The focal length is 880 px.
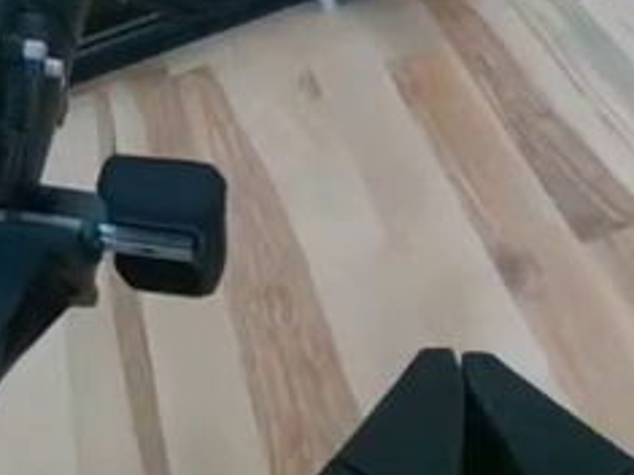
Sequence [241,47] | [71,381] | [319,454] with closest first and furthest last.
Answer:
1. [319,454]
2. [71,381]
3. [241,47]

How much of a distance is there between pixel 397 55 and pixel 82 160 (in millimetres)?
213

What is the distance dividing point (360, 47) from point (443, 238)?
0.598ft

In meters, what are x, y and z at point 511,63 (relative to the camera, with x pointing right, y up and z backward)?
(0.120, 0.107, -0.531)

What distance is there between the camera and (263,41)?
61.2 centimetres

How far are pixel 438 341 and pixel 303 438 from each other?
7.8 cm

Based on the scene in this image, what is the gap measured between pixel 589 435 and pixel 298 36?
1.814 ft

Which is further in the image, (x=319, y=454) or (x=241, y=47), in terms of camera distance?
(x=241, y=47)

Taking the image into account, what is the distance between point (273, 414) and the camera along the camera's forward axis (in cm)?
40.9

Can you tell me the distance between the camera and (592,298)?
406mm

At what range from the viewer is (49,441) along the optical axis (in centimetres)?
43.1

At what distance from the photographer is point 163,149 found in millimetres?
561

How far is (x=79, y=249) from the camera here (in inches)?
11.11

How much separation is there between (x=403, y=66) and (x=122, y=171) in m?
0.314

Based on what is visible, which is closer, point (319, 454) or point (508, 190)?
point (319, 454)

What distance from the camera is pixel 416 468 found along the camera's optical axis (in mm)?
72

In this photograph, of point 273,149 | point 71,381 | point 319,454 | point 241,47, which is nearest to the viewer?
point 319,454

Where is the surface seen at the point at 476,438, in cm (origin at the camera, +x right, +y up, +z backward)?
(1.5, -1.9, -8.3)

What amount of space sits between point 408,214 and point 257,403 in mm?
131

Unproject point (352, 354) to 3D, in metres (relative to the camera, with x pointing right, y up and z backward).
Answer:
(0.018, -0.056, -0.420)

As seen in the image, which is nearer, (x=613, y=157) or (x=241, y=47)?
(x=613, y=157)

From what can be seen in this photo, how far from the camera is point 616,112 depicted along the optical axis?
1.585 ft

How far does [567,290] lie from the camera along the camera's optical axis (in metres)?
0.413
